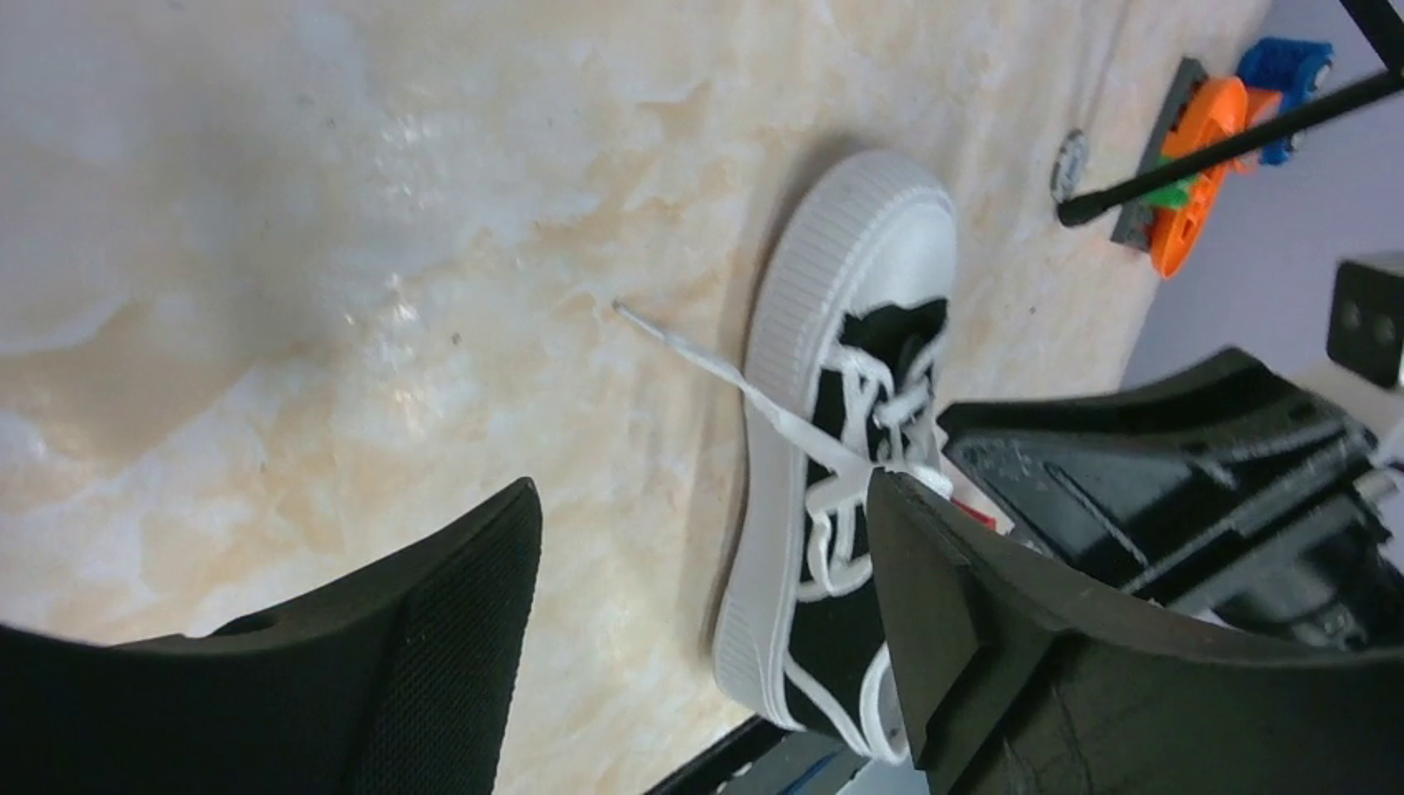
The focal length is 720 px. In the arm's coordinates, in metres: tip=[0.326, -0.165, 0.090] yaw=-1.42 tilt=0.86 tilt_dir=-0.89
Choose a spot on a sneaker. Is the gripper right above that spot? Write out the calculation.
Sneaker: pixel (835, 385)
Going straight down, the gripper lands at: (515, 375)
Offset right in the picture ~ 0.095 m
Offset up in the picture ~ -0.021 m
Picture right, in the arm's axes = (cos(yaw), sin(yaw)) = (cos(-1.42), sin(-1.42)) = (0.150, -0.989)
Picture up, in the arm's axes = (-sin(yaw), cos(yaw)) = (0.989, 0.150)
Move = offset right * picture right + offset up * picture up = 0.095 * (0.150, -0.989) + (-0.021) * (0.989, 0.150) = (-0.007, -0.097) m
Goal = tip + move = (0.326, -0.165) + (-0.007, -0.097) = (0.319, -0.262) m
Distance to move = sqrt((-0.007)**2 + (-0.097)**2) = 0.097 m
Lined up (within 0.02 m)? 0.097 >= 0.02, so no
